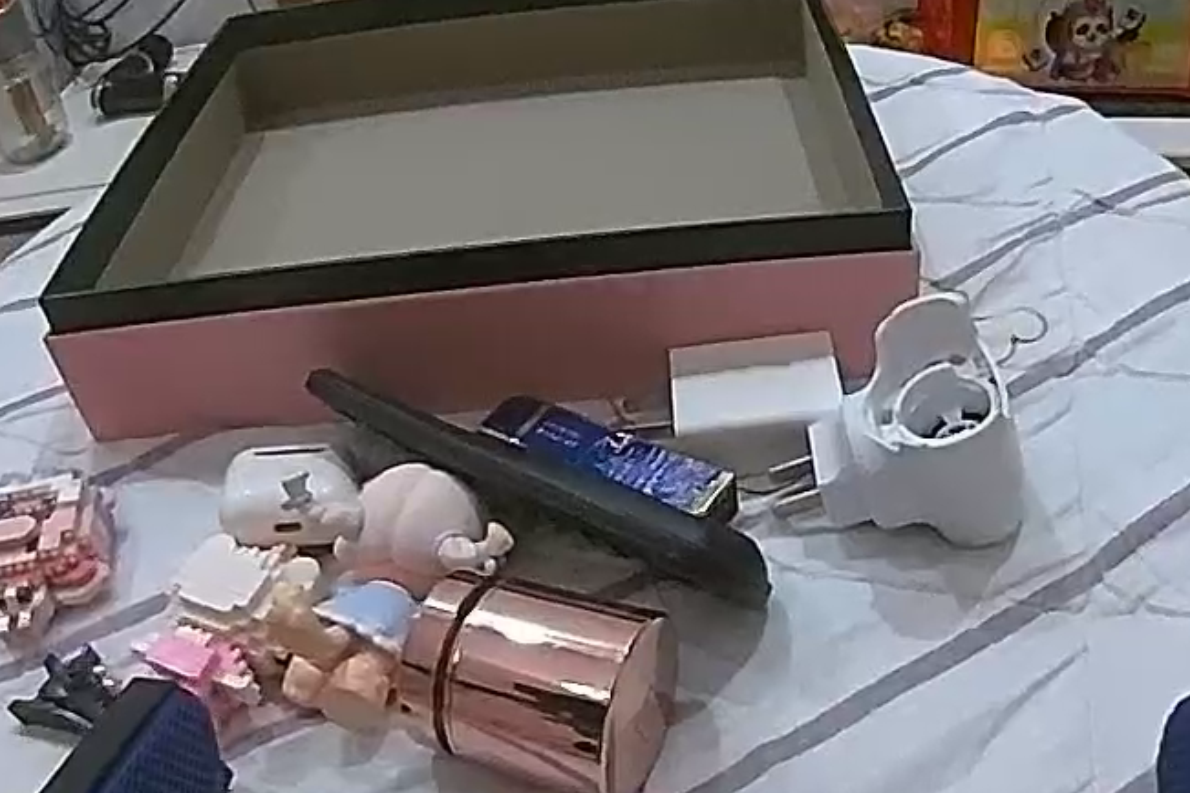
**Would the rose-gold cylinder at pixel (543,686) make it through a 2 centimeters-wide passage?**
No.

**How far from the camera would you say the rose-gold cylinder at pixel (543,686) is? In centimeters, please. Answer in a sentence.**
In this image, the depth of the rose-gold cylinder at pixel (543,686) is roughly 23.2 centimeters.

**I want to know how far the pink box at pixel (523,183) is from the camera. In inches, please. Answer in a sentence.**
The z-distance from the camera to the pink box at pixel (523,183) is 18.0 inches.

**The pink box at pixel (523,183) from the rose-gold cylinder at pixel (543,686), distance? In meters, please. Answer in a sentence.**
Taking depth into account, the pink box at pixel (523,183) and the rose-gold cylinder at pixel (543,686) are 0.269 meters apart.

